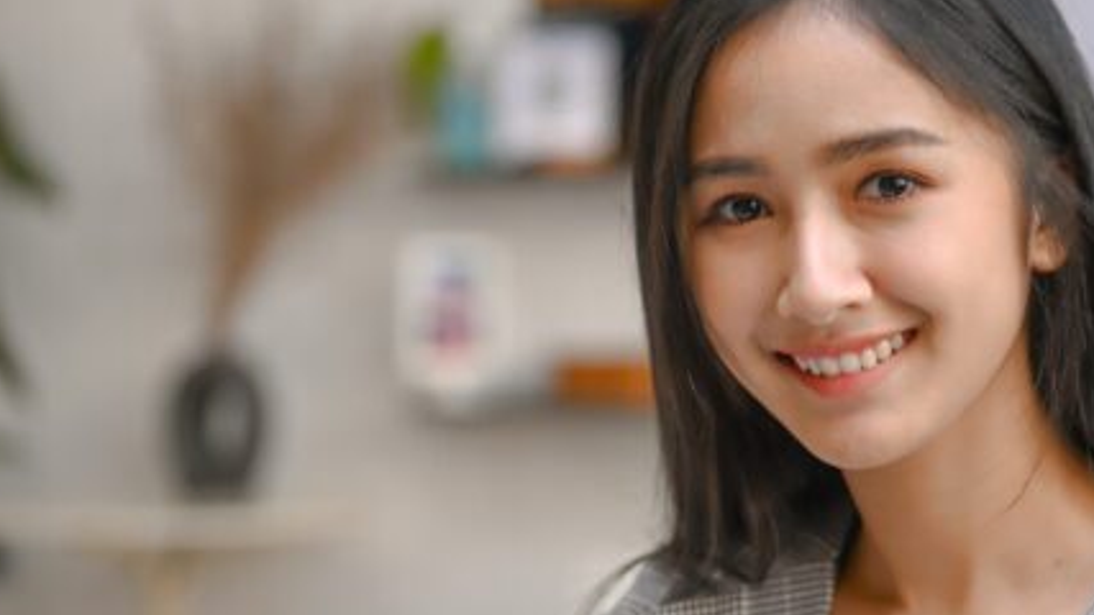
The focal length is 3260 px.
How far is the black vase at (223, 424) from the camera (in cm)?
562.5
